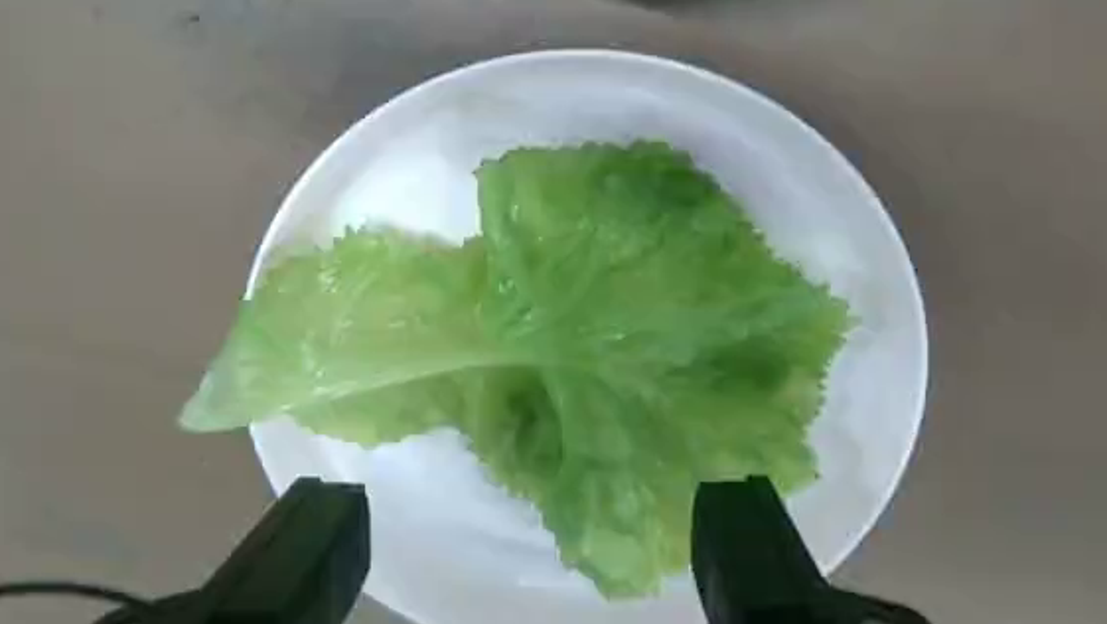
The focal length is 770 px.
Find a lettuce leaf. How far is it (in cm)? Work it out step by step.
Pixel: (620, 344)
Endpoints: (331, 247), (805, 438)
Size in the image = √((805 - 331)² + (438 - 247)²) = 511 px
True size ≈ 13.9 cm
Distance = focal length · true size / size in the image = 770 · 13.9 / 511 = 20.9 cm
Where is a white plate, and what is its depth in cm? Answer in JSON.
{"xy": [466, 565], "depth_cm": 23.7}
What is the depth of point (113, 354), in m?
0.226
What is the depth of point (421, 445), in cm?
22.8
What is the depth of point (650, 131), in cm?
19.6
